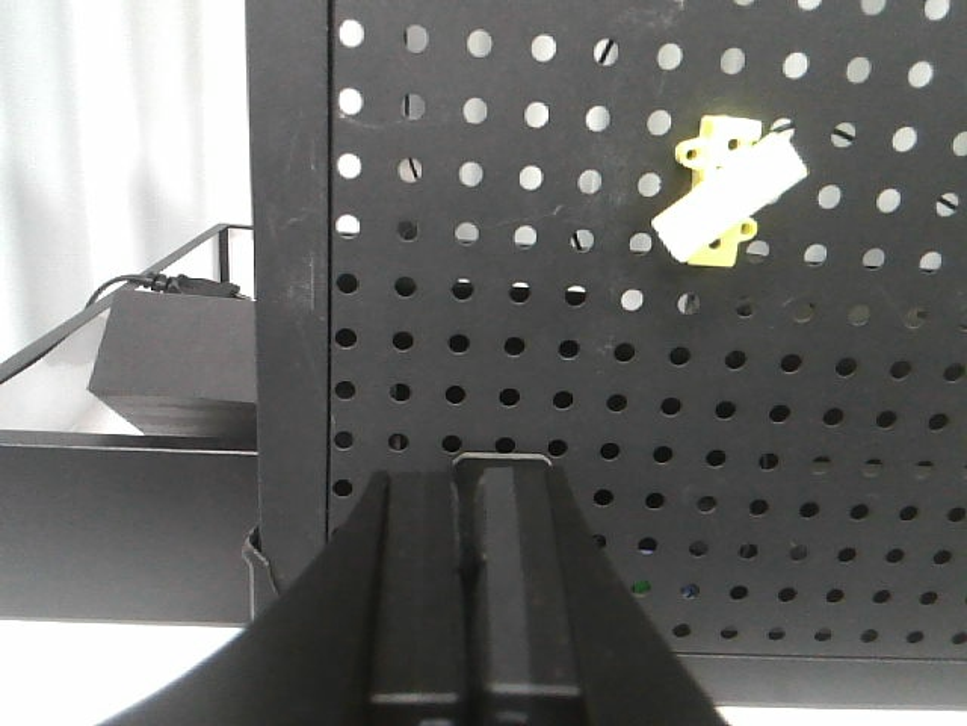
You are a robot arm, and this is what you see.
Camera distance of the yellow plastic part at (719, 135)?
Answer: About 183 millimeters
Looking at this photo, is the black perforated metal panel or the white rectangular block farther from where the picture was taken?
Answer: The black perforated metal panel
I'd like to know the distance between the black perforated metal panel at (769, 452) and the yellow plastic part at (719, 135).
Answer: About 96 millimeters
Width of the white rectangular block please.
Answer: About 13 millimeters
